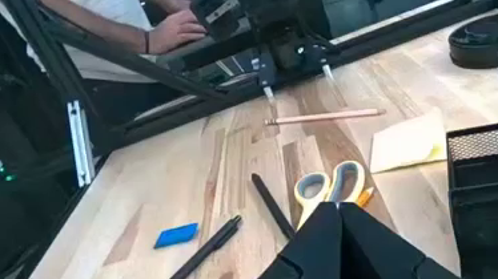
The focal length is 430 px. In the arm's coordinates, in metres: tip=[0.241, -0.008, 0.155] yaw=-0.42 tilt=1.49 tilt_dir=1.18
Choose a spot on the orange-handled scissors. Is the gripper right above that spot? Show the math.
Orange-handled scissors: at (330, 187)
Going straight down, the gripper lands: below the picture
Offset right in the picture: about -0.040 m
Offset up in the picture: about 0.273 m
Picture right, in the arm's axes = (cos(yaw), sin(yaw)) = (cos(-0.42), sin(-0.42)) = (0.913, -0.408)
Picture up, in the arm's axes = (-sin(yaw), cos(yaw)) = (0.408, 0.913)
Move = offset right * picture right + offset up * picture up = -0.040 * (0.913, -0.408) + 0.273 * (0.408, 0.913) = (0.075, 0.266) m
New position = tip + move = (0.241, -0.008) + (0.075, 0.266) = (0.316, 0.258) m
Distance to move = sqrt(0.075^2 + 0.266^2) = 0.276 m
Lined up (within 0.02 m)? 0.276 >= 0.02, so no
